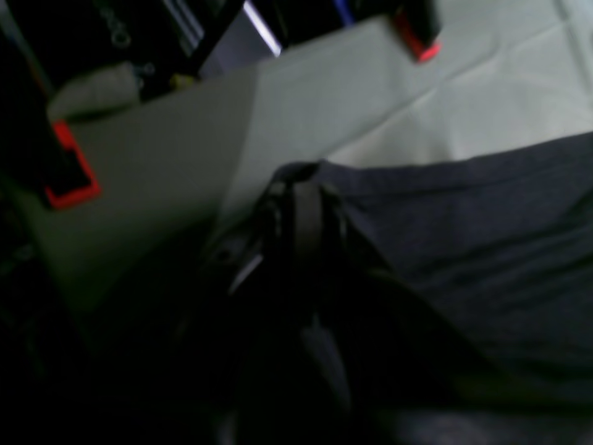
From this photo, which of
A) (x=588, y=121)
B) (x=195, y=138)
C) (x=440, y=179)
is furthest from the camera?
(x=588, y=121)

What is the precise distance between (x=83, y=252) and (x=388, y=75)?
0.296 meters

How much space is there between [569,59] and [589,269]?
28.2 cm

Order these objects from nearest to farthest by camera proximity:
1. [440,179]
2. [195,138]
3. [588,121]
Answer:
1. [195,138]
2. [440,179]
3. [588,121]

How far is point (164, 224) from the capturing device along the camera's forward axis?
22.5cm

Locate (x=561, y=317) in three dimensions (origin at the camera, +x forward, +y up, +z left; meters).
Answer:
(0.298, -0.085, -0.237)

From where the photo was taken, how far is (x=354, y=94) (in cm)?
30.4

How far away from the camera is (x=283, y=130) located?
273 mm

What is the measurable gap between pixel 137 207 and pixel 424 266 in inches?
8.68

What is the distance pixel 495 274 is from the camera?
290 millimetres

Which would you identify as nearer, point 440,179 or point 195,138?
point 195,138

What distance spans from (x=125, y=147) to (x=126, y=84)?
0.064m

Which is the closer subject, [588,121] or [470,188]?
[470,188]

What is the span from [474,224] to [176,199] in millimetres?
251

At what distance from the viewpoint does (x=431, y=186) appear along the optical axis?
0.299 m

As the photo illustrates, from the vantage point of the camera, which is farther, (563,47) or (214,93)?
(563,47)

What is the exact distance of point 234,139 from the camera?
259 mm

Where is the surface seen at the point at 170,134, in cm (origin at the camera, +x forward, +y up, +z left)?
(24.5, 6.4, 9.2)

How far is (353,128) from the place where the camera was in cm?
29.4

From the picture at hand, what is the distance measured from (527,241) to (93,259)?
0.357 metres

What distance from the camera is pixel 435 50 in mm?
343

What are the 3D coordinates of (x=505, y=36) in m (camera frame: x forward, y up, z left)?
(0.398, 0.221, -0.248)

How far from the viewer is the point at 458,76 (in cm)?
35.2
